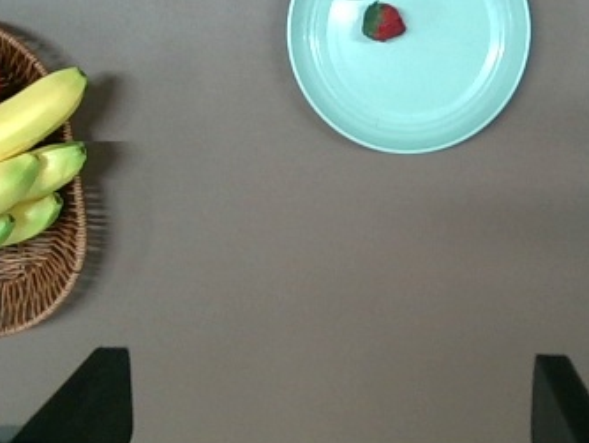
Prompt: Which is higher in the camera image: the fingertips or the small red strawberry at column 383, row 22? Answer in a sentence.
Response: In the camera image, the small red strawberry at column 383, row 22 appears higher than the fingertips.

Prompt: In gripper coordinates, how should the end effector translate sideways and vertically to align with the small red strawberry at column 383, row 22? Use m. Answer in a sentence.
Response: The alignment correction needed for the small red strawberry at column 383, row 22 in the gripper's own frame is 0.016 m to the right and 0.119 m up.

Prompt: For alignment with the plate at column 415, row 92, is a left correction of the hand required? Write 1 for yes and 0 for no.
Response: 0

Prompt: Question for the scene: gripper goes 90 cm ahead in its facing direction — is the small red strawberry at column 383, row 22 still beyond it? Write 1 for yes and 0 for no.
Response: 0

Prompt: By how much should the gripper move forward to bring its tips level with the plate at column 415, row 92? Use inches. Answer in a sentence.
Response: The forward offset of the plate at column 415, row 92 from the gripper's fingertips along the approach axis is 16.7 in.

